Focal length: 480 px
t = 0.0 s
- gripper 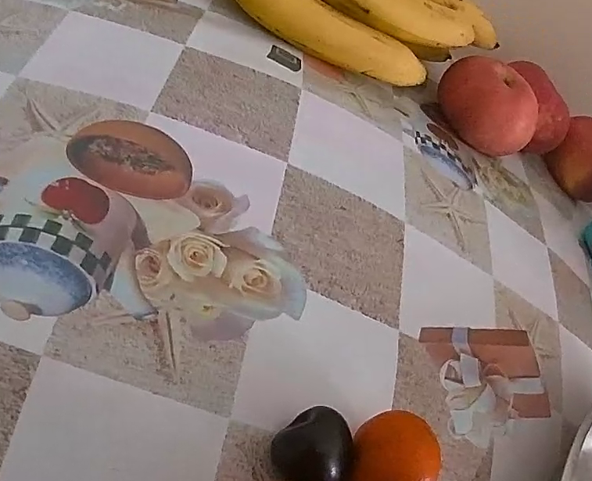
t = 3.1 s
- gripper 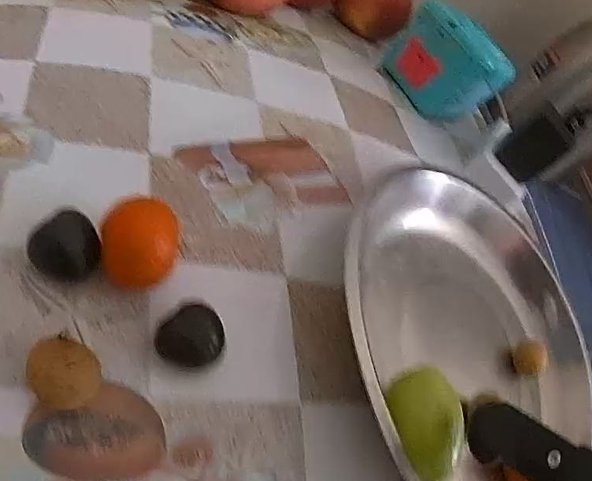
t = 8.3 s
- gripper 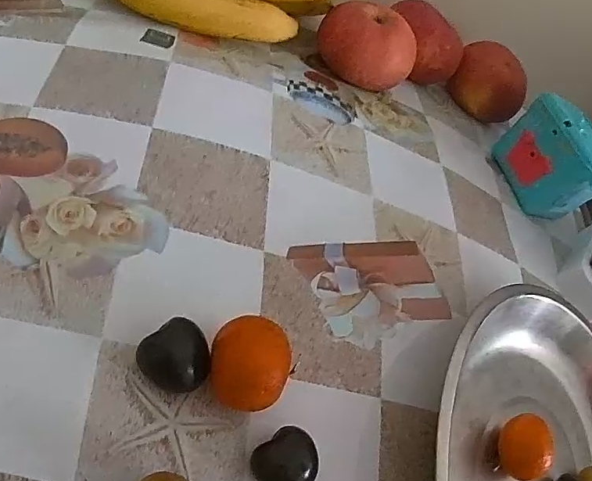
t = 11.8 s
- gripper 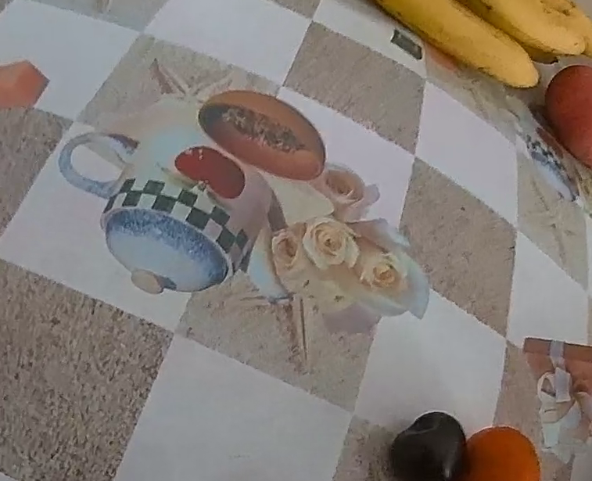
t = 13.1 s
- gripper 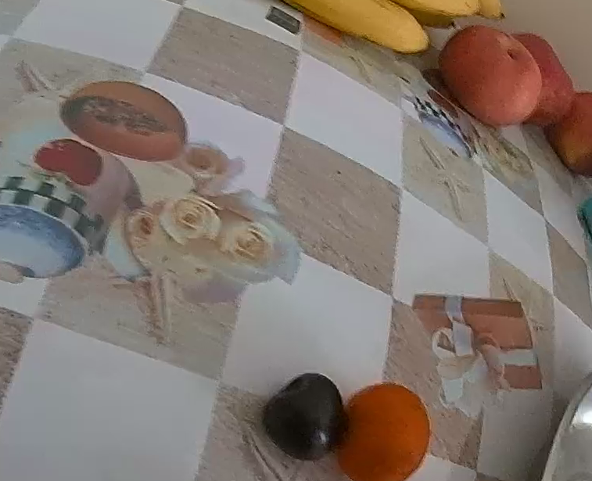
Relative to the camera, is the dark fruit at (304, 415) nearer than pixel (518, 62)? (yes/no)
Yes
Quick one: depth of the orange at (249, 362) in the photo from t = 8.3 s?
167 millimetres
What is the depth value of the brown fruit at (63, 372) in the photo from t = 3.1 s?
137 millimetres
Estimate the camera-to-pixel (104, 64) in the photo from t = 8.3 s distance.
262 millimetres
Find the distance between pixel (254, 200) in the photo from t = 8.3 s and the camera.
249 millimetres
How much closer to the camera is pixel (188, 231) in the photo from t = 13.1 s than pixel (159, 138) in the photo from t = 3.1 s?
64 millimetres
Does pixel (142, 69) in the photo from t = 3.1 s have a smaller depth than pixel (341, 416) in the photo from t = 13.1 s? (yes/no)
No
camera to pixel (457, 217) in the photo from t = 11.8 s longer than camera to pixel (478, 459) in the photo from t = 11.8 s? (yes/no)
Yes
